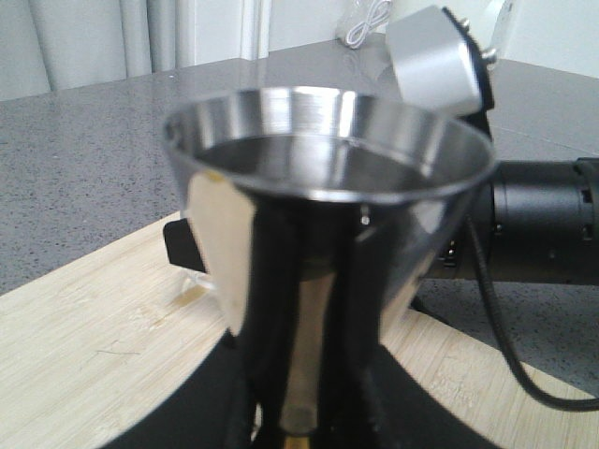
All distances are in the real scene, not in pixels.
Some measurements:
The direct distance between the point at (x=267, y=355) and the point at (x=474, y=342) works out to 21.1 centimeters.
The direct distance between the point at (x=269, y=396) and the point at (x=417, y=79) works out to 12.3 centimeters.
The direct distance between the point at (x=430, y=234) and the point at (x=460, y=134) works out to 3.3 centimeters.
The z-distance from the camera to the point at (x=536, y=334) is 28.4 centimeters.
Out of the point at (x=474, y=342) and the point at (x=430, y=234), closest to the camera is the point at (x=430, y=234).
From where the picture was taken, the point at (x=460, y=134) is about 8.3 centimeters away.
